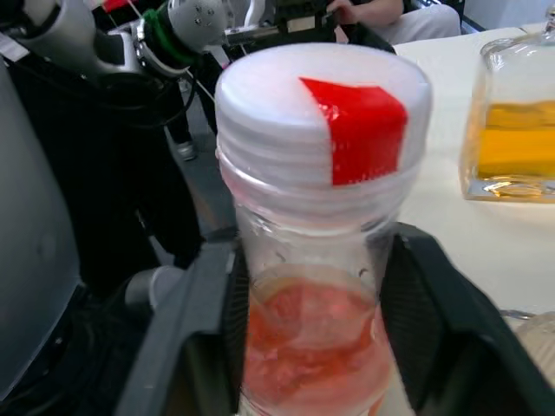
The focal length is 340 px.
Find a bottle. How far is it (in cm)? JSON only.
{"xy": [507, 159], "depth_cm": 26.6}
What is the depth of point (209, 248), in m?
0.075
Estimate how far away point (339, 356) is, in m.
0.089
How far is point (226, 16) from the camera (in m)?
0.308
